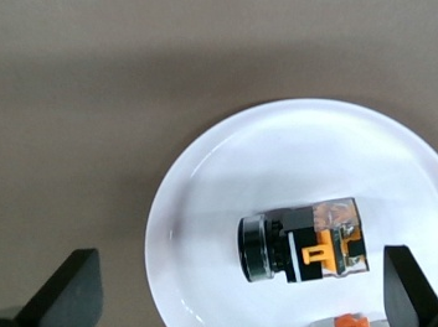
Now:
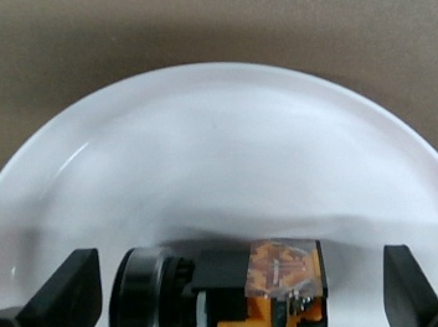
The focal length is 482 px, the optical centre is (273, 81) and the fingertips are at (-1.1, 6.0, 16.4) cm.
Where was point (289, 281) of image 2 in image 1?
[339, 220]
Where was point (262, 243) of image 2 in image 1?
[319, 204]
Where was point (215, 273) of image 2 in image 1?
[295, 221]
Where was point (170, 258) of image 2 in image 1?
[266, 220]
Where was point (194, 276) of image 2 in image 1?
[283, 225]
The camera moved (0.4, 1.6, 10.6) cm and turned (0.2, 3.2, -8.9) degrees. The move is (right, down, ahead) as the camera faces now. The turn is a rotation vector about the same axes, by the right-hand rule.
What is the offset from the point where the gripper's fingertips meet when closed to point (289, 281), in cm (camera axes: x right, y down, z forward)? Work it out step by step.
Match in image 1: (339, 220)
Lens distortion: small
Corrected for the turn = (339, 220) rotated by (-0.2, -3.2, 8.9) degrees = (290, 228)
Parallax in y = 228 - 281 = -53 px
Pixels from centre = 228 - 81 = 147 px
Depth = (focal length · move down - pixels from centre · move ahead) / parallax = (482 · 1.6 - 147 · 10.6) / (-53) = (771.2 - 1558.2) / (-53) = -787 / (-53) = 14.8 cm
Right of the camera = (x - centre x) · depth / focal length = (289 - 273) · 14.8 / 482 = 0.5 cm
Down from the camera = (y - centre y) · depth / focal length = (281 - 81) · 14.8 / 482 = 6.1 cm
From the fingertips = (right, down, depth) - fingertips = (0.5, 6.1, 14.8) - (-1.1, 6.0, 16.4) = (1.6, 0.1, -1.6) cm
Between the fingers? yes
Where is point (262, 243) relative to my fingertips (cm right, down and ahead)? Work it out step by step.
Match in image 1: (319, 204)
Lens distortion: small
Corrected for the turn = (319, 204) rotated by (-0.2, -3.2, 8.9) degrees = (272, 209)
Parallax in y = 209 - 243 = -34 px
Pixels from centre = 209 - 81 = 128 px
Depth = (focal length · move down - pixels from centre · move ahead) / parallax = (482 · 1.6 - 128 · 10.6) / (-34) = (771.2 - 1356.8) / (-34) = -585.6 / (-34) = 17.2 cm
Right of the camera = (x - centre x) · depth / focal length = (262 - 273) · 17.2 / 482 = -0.4 cm
Down from the camera = (y - centre y) · depth / focal length = (243 - 81) · 17.2 / 482 = 5.8 cm
From the fingertips = (right, down, depth) - fingertips = (-0.4, 5.8, 17.2) - (-1.1, 6.0, 16.4) = (0.7, -0.2, 0.8) cm
Between the fingers? maybe
